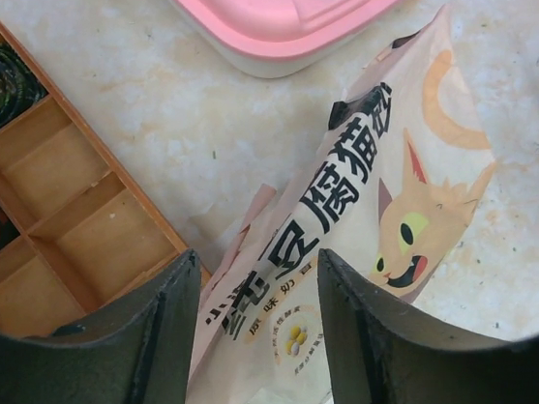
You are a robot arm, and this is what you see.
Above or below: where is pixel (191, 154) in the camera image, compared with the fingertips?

Above.

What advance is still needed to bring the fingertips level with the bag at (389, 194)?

5.3 cm.

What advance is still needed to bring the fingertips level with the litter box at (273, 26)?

20.2 cm.

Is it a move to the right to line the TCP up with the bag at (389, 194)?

Yes.

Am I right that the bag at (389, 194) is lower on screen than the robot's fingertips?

No.

